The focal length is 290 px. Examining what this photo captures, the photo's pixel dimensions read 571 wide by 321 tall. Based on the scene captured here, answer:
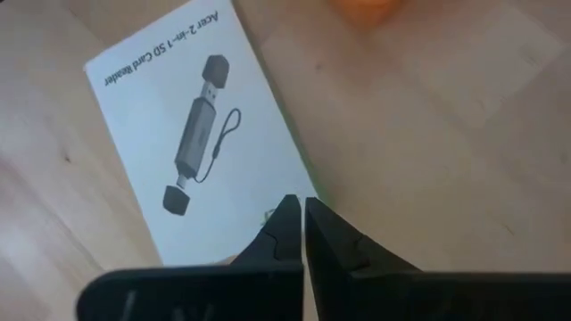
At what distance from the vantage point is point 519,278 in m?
0.036

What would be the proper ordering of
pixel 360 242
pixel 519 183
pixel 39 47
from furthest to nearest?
pixel 39 47 > pixel 519 183 > pixel 360 242

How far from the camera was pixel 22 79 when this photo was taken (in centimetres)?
17.5

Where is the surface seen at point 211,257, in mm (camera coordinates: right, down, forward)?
(-34, 46, 135)

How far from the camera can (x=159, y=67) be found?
136mm

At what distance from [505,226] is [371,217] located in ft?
0.179

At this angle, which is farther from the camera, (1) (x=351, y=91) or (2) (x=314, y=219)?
(1) (x=351, y=91)

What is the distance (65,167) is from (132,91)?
0.075 metres

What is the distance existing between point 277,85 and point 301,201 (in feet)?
0.188

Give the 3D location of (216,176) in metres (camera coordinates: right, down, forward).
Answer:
(-0.031, 0.008, 0.132)

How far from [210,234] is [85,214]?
9.1 centimetres

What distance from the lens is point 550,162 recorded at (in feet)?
0.382

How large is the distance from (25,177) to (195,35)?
0.147m

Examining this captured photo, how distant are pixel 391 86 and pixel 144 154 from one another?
120 mm

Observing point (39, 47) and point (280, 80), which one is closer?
point (280, 80)

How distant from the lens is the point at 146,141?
0.140 metres

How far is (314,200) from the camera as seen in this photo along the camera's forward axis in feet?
0.320

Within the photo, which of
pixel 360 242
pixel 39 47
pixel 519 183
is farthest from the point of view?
pixel 39 47

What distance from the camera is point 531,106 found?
0.383ft

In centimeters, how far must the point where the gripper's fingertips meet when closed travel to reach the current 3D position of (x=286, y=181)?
2.1

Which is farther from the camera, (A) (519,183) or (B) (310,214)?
(A) (519,183)

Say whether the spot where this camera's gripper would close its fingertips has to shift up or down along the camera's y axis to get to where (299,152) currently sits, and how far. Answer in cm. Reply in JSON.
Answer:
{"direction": "up", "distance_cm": 2.1}

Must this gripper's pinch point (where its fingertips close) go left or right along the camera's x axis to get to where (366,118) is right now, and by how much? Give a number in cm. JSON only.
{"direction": "right", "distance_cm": 2.6}

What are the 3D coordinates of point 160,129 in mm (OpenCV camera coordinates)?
(-60, -14, 138)

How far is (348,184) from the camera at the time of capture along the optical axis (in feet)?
0.442

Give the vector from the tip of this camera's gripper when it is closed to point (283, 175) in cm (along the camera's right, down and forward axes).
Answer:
(-1.1, -1.2, 1.6)

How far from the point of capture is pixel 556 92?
11.5 cm
